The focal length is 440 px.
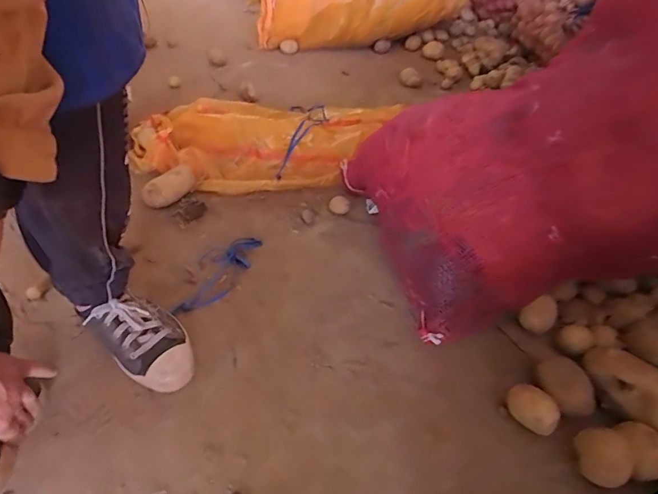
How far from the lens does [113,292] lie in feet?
1.799

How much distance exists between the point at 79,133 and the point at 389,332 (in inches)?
19.14

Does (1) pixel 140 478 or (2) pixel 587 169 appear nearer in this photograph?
(1) pixel 140 478

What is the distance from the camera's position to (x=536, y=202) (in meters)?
0.598

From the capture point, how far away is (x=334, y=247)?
31.35 inches

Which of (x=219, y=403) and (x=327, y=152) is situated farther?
(x=327, y=152)

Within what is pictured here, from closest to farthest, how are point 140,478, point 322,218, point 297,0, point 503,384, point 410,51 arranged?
1. point 140,478
2. point 503,384
3. point 322,218
4. point 297,0
5. point 410,51

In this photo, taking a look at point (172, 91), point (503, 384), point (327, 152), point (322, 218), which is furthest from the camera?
point (172, 91)

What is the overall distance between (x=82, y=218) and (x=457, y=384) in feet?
1.674

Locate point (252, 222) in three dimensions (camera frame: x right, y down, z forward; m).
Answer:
(-0.142, -0.046, 0.801)

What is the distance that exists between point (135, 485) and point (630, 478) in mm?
553

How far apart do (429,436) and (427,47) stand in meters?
1.321

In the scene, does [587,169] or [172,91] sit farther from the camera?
[172,91]

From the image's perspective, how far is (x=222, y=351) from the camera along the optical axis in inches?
23.69

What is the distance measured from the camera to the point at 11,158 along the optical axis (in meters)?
0.233

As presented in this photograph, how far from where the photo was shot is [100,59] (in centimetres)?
32.0

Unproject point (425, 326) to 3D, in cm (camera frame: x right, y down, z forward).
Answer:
(13.4, 11.1, 62.4)

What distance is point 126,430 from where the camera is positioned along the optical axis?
1.673 feet

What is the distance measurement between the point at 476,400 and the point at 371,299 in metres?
0.208

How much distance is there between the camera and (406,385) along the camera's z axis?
607mm

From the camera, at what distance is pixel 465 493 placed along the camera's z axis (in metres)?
0.522

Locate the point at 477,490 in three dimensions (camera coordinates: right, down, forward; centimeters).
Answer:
(17.2, 28.4, 52.5)

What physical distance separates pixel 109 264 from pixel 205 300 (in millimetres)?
206
